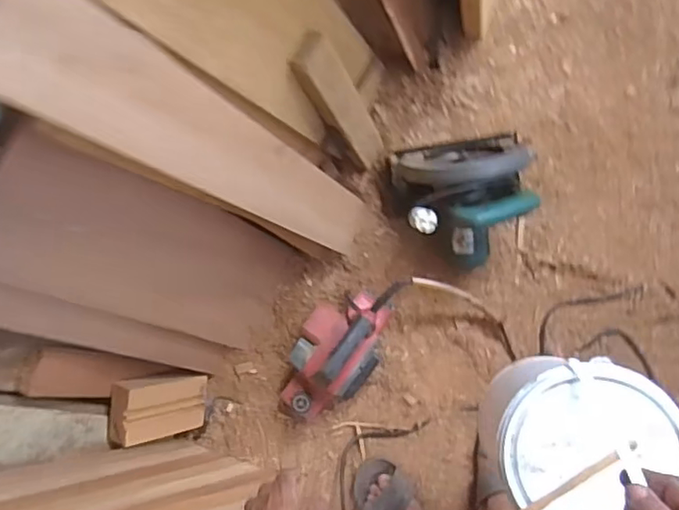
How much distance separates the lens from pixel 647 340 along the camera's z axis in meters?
1.101

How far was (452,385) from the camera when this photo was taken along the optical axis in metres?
1.117

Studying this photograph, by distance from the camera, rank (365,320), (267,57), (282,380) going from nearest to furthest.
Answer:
(267,57) < (365,320) < (282,380)

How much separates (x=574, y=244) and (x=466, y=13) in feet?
1.540

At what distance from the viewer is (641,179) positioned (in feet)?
3.655

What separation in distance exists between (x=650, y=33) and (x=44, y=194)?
108.7cm

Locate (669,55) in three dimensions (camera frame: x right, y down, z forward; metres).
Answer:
(0.615, -0.371, 1.105)

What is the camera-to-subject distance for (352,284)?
1.133m

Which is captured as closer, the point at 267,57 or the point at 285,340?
the point at 267,57

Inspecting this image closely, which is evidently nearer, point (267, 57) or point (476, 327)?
point (267, 57)

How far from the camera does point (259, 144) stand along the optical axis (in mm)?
771

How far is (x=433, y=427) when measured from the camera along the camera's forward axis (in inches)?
43.78

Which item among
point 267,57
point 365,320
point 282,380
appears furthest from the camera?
point 282,380

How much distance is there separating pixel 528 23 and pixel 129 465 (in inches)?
43.26

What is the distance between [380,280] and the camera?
113.0cm

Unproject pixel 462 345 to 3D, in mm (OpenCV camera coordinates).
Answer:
(234, 171, 1109)

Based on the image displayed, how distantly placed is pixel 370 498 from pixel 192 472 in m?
0.337

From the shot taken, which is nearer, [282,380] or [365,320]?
[365,320]

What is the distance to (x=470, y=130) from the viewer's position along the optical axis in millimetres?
1116

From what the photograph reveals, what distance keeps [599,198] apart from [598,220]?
0.042m

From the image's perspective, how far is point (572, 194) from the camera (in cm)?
112.2

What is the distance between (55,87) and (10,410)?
651 mm

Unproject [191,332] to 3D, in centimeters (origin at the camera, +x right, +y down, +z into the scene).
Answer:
(-27.5, 14.5, 107.1)
